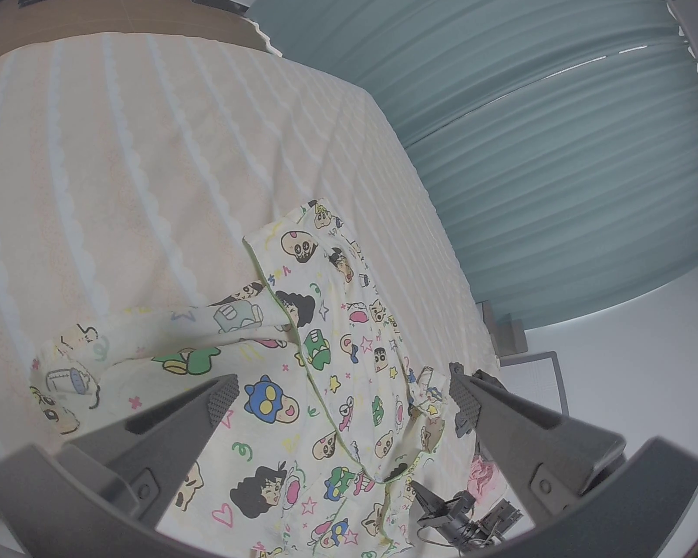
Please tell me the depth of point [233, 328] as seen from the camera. I'd say 8 inches.
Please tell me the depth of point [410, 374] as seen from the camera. I'd say 17 inches.
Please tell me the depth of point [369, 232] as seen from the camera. I'd say 18 inches.
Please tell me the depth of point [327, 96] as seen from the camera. I'd say 21 inches.
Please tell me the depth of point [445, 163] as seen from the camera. I'd say 47 inches.
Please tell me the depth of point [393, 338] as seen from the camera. I'd say 17 inches.
